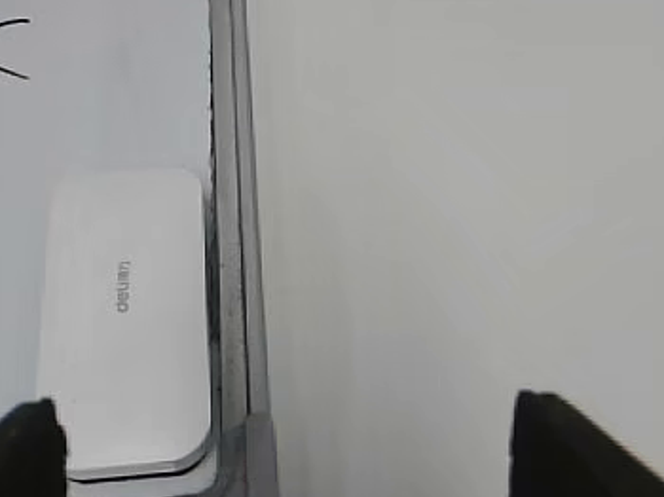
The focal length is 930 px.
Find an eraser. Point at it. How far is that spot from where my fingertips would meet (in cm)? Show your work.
Where the fingertips would meet: pixel (283, 460), depth ≈ 12.1 cm
Eraser: pixel (128, 319), depth ≈ 34.8 cm
Ahead = object depth − fingertip depth = 34.8 − 12.1 = 22.7 cm
Right of the fingertips ≈ -6.0 cm
Down from the fingertips ≈ -0.5 cm
Total distance = √(ahead² + right² + down²) = √(22.7² + (-6.0)² + (-0.5)²) = 23.5 cm
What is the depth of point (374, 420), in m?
0.361
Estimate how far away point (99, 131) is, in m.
0.438
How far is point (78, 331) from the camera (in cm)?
35.0
